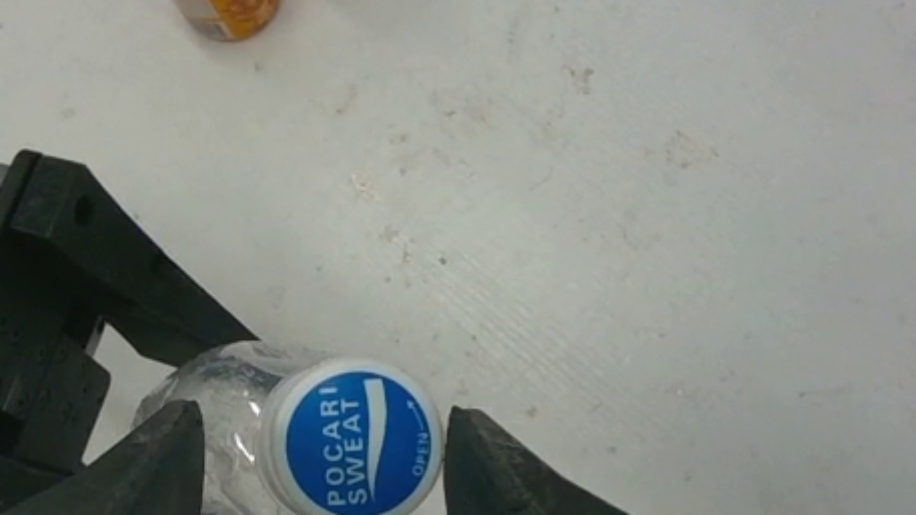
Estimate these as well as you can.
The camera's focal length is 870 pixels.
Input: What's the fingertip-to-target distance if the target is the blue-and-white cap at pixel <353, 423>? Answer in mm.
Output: About 7 millimetres.
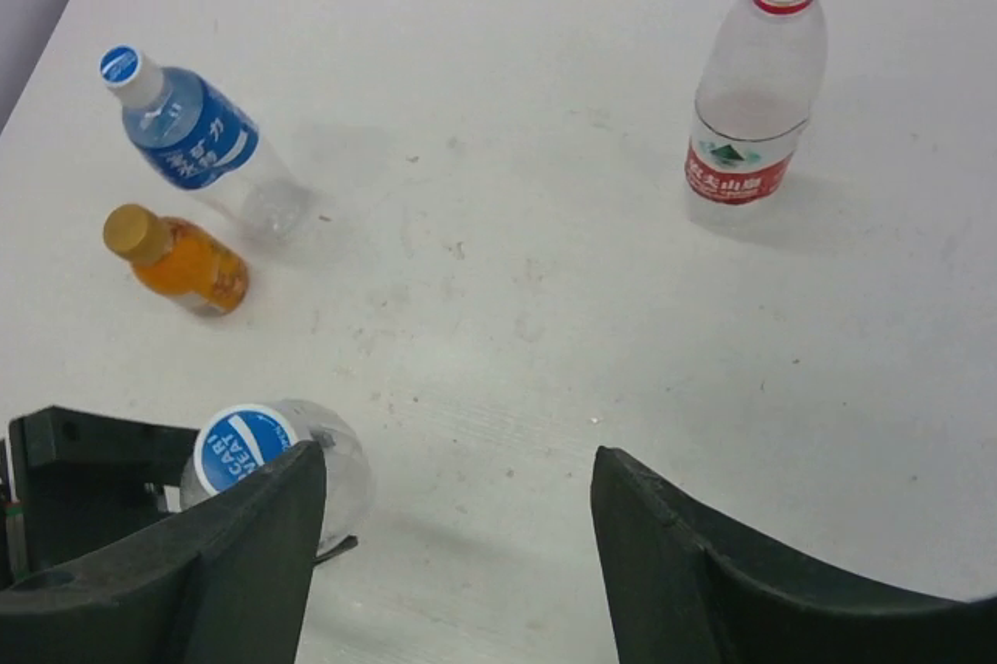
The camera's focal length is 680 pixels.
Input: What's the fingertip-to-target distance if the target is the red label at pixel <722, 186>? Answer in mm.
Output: About 372 millimetres.
